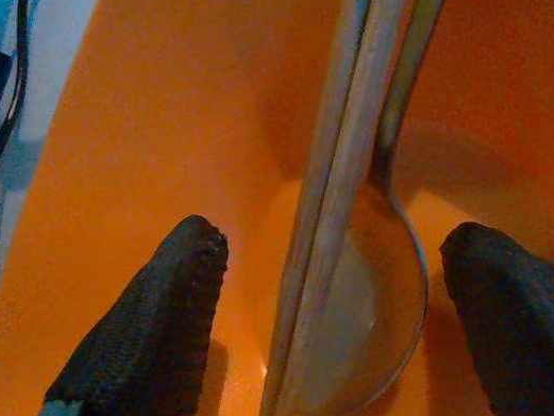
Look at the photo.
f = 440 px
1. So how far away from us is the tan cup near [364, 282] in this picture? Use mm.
not in frame
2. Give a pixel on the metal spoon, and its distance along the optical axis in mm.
[378, 308], 114 mm
